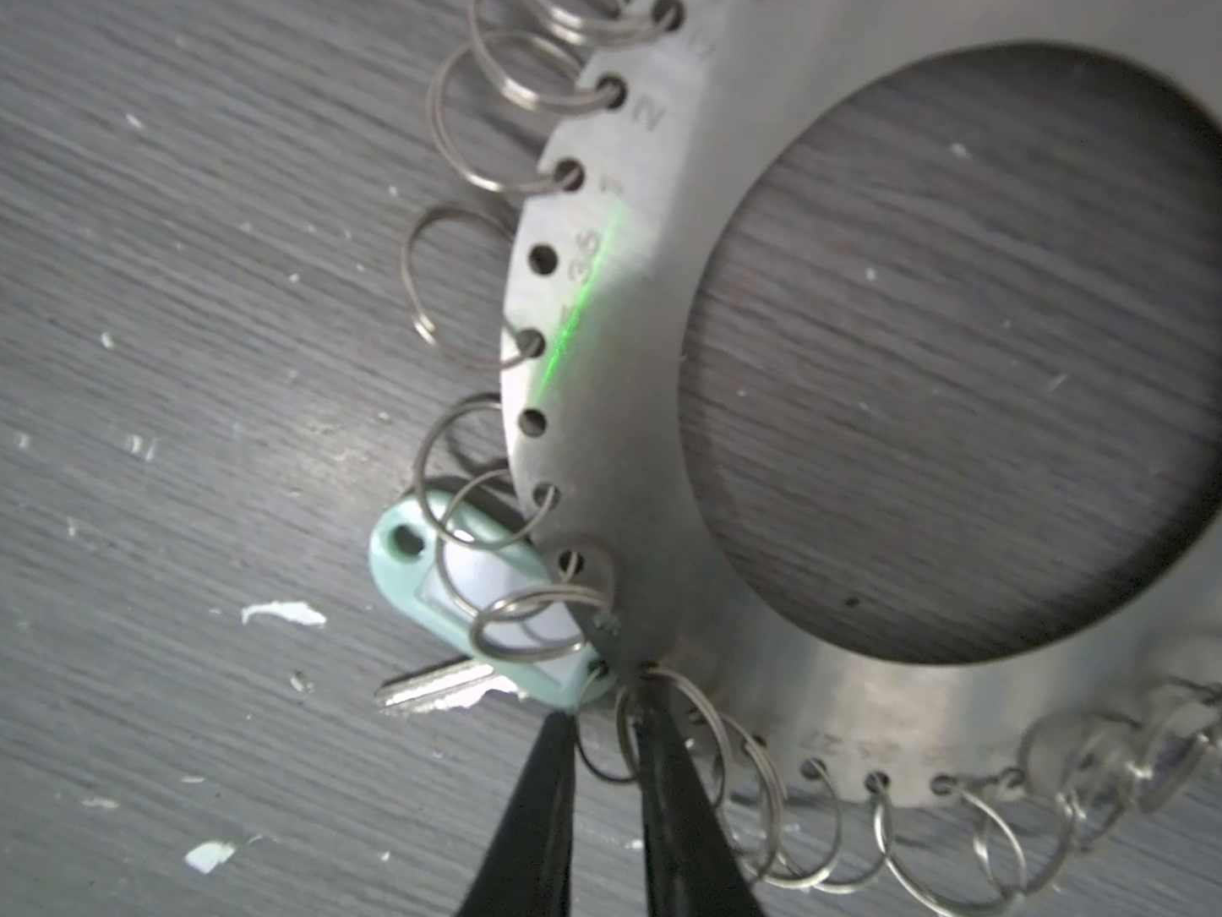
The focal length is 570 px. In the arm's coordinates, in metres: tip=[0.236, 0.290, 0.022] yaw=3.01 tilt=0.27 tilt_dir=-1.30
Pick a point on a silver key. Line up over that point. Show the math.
Silver key: pixel (454, 682)
Going straight down, the gripper lands at: (609, 713)
Error right in the picture ≈ -0.030 m
Error up in the picture ≈ 0.001 m
Picture right, in the arm's axes = (cos(yaw), sin(yaw)) = (cos(3.01), sin(3.01)) = (-0.991, 0.131)
Picture up, in the arm's axes = (-sin(yaw), cos(yaw)) = (-0.131, -0.991)
Move = error right × picture right + error up × picture up = -0.030 × (-0.991, 0.131) + 0.001 × (-0.131, -0.991) = (0.030, -0.005) m
Goal = tip + move = (0.236, 0.290) + (0.030, -0.005) = (0.266, 0.285) m
Distance to move = √(0.030² + (-0.005)²) = 0.030 m
Lined up already (within 0.02 m)? 0.030 ≥ 0.02, so no
